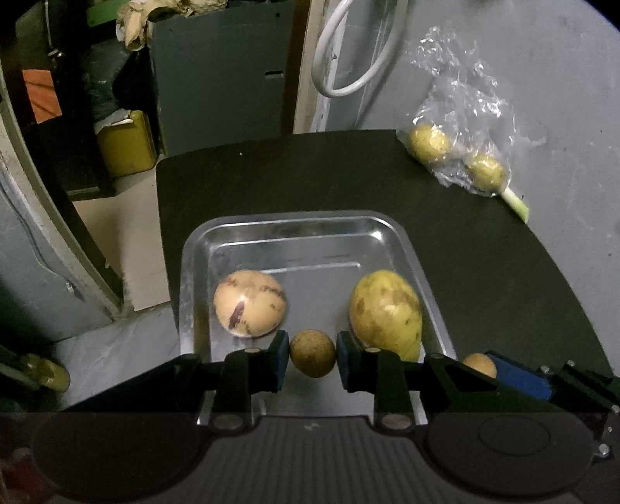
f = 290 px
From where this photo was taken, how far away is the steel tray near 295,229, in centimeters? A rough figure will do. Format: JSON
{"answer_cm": 27}
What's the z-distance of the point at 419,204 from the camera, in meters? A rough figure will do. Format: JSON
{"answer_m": 0.33}
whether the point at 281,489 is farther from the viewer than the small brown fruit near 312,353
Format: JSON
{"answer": false}
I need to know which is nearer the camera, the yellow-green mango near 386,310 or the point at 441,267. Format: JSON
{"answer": "yellow-green mango near 386,310"}
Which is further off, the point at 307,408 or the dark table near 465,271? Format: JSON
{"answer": "dark table near 465,271"}
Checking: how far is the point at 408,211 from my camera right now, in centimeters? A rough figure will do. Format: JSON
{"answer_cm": 32}
